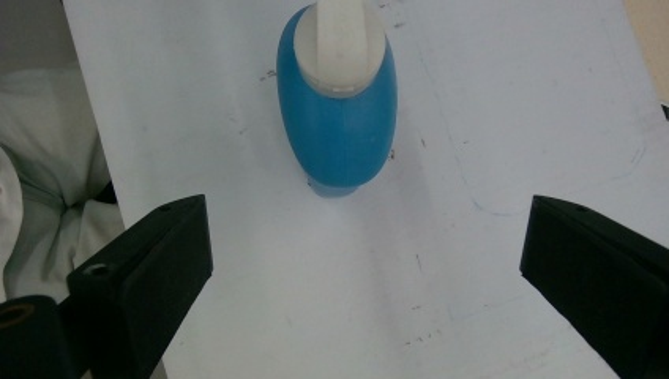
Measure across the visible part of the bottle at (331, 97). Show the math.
Physical size ≈ 5.1 cm
Edges: (279, 103), (397, 91)
Apparent size = √((397 - 279)² + (103 - 91)²) = 119 px
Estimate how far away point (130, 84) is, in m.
0.305
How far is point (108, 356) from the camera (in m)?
0.062
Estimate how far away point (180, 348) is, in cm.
29.2
